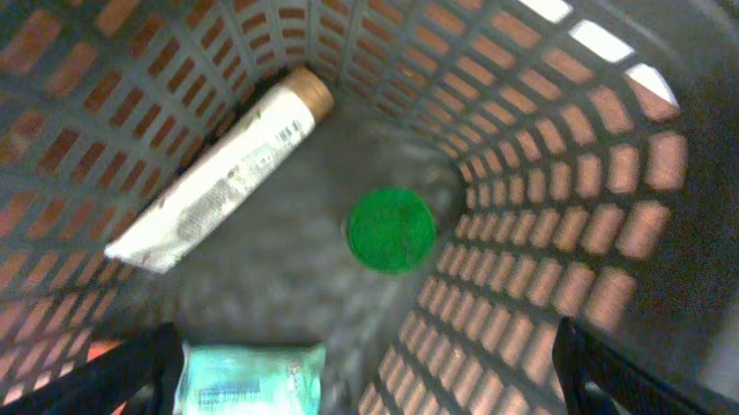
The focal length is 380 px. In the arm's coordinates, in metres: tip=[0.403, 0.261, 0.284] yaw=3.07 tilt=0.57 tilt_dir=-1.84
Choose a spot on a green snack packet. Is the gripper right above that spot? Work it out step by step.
Green snack packet: pixel (237, 379)
Spot straight below the gripper: (332, 272)
Offset right in the image ≈ -0.080 m
Offset up in the image ≈ -0.090 m
Image right, in the arm's axes = (cos(yaw), sin(yaw)) = (cos(3.07), sin(3.07)) = (-0.997, 0.072)
Image up, in the arm's axes = (-sin(yaw), cos(yaw)) = (-0.072, -0.997)
Move = offset right × image right + offset up × image up = -0.080 × (-0.997, 0.072) + (-0.090) × (-0.072, -0.997) = (0.086, 0.084) m
Goal = tip + move = (0.403, 0.261) + (0.086, 0.084) = (0.489, 0.345) m
Length of the move = √(0.086² + 0.084²) = 0.120 m
Lined up (within 0.02 m)? 0.120 ≥ 0.02, so no
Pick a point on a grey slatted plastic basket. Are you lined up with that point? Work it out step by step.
Grey slatted plastic basket: pixel (568, 93)
Spot straight below the gripper: (332, 272)
Offset right in the image ≈ 0.124 m
Offset up in the image ≈ 0.112 m
Image right, in the arm's axes = (cos(yaw), sin(yaw)) = (cos(3.07), sin(3.07)) = (-0.997, 0.072)
Image up, in the arm's axes = (-sin(yaw), cos(yaw)) = (-0.072, -0.997)
Move = offset right × image right + offset up × image up = 0.124 × (-0.997, 0.072) + 0.112 × (-0.072, -0.997) = (-0.132, -0.103) m
Goal = tip + move = (0.403, 0.261) + (-0.132, -0.103) = (0.271, 0.158) m
Length of the move = √((-0.132)² + (-0.103)²) = 0.167 m
Lined up (within 0.02 m)? 0.167 ≥ 0.02, so no
